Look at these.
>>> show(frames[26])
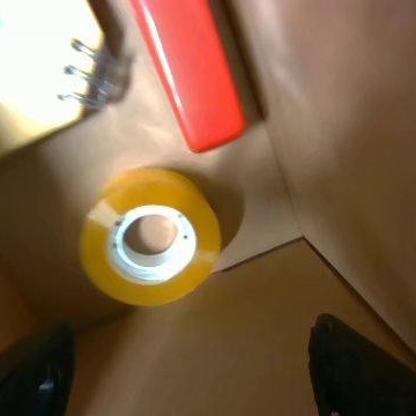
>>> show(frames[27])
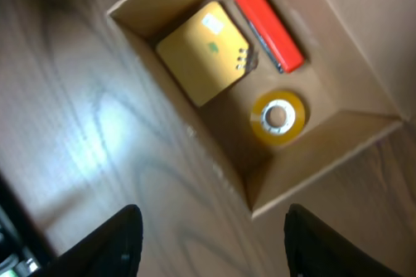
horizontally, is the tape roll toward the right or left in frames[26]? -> left
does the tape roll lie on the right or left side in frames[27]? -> right
